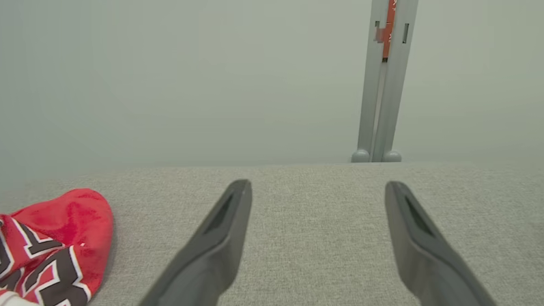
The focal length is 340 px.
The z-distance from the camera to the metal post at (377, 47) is 61.8 centimetres.
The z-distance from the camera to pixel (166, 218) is 31.5 centimetres.
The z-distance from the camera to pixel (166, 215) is 31.9 centimetres.
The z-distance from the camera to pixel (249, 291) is 23.1 centimetres.
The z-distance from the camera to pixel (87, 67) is 65.0 centimetres.
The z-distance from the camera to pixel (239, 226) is 9.0 centimetres.
